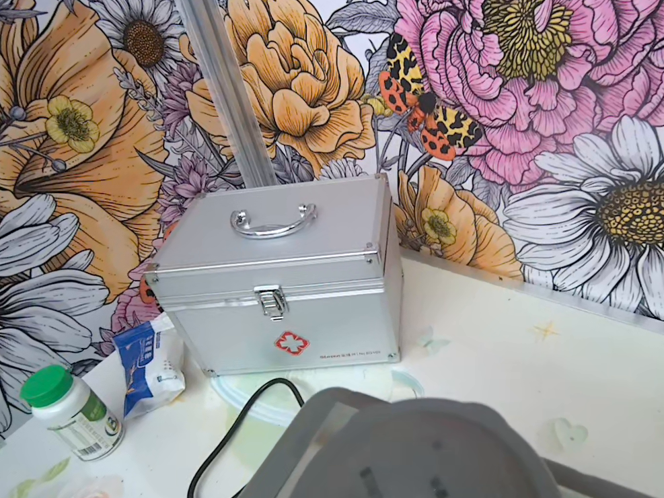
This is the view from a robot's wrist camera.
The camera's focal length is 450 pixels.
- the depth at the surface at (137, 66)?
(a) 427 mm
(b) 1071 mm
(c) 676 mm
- (c)
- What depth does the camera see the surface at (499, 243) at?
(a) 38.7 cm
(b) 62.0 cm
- (b)
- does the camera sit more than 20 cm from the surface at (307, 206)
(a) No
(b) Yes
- (b)
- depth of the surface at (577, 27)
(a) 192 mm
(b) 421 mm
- (b)
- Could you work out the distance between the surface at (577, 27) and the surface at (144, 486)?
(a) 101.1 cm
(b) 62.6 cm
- (b)
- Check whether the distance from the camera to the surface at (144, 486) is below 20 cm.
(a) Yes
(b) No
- (b)
